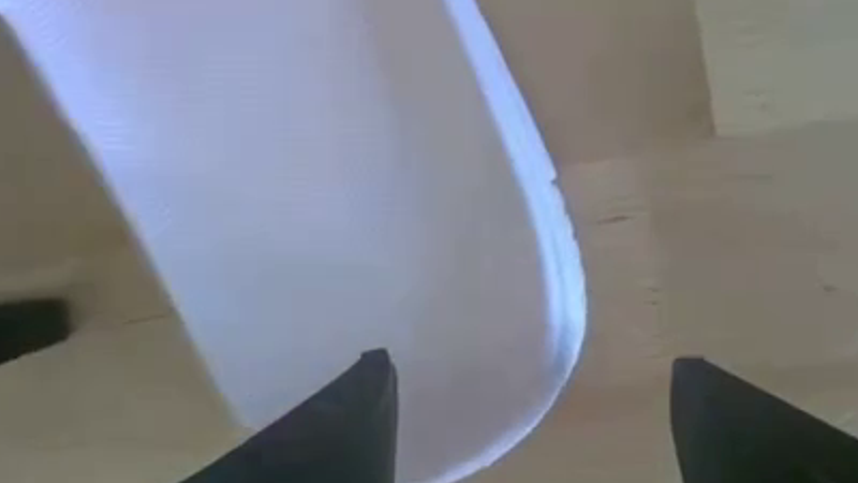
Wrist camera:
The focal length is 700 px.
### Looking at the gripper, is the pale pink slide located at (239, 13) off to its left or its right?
Left

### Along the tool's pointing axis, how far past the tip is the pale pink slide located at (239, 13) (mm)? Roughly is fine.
Approx. 70 mm

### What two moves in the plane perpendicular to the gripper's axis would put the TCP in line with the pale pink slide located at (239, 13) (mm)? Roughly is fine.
Left: 65 mm; up: 52 mm

